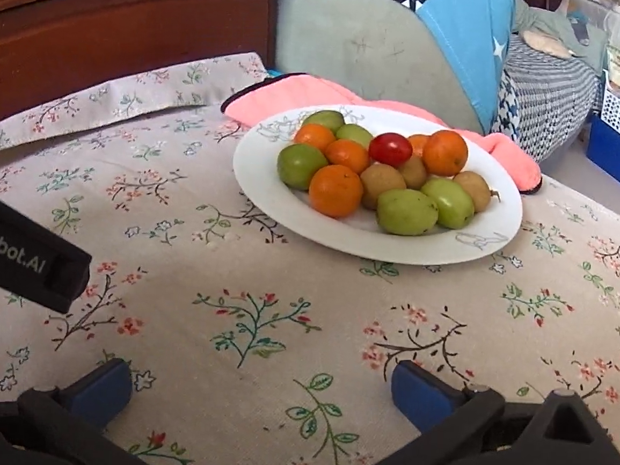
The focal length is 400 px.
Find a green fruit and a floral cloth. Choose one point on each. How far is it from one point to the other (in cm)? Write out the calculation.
Green fruit: at (405, 212), depth ≈ 20.2 cm
Floral cloth: at (262, 343), depth ≈ 16.7 cm
Gap in the image plane ≈ 9.8 cm
Depth gap = 20.2 − 16.7 = 3.5 cm
Distance = √(gap in the image plane² + depth gap²) = √(9.8² + 3.5²) = 10.4 cm
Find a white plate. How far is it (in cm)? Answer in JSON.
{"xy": [357, 234], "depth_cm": 20.9}
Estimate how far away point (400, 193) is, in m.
0.206
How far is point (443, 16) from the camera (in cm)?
32.7
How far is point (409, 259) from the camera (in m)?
0.192
